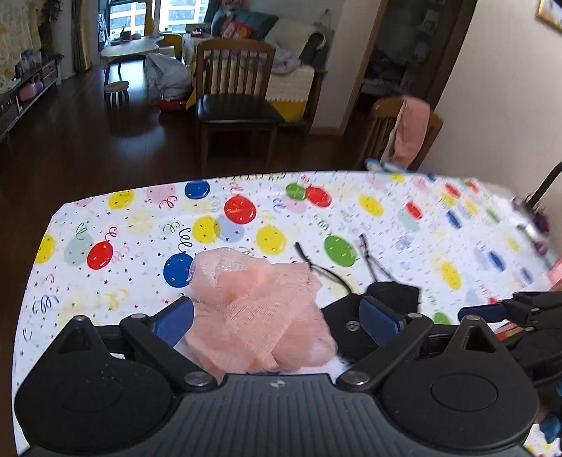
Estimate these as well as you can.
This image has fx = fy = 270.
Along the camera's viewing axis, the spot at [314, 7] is 1653 mm out.
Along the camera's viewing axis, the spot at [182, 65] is 1815 mm out.
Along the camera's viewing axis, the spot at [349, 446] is 37 mm out.
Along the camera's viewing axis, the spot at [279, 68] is 1500 mm out.
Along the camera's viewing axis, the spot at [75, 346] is 64 mm out.
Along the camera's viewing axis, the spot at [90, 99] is 2159 mm out.
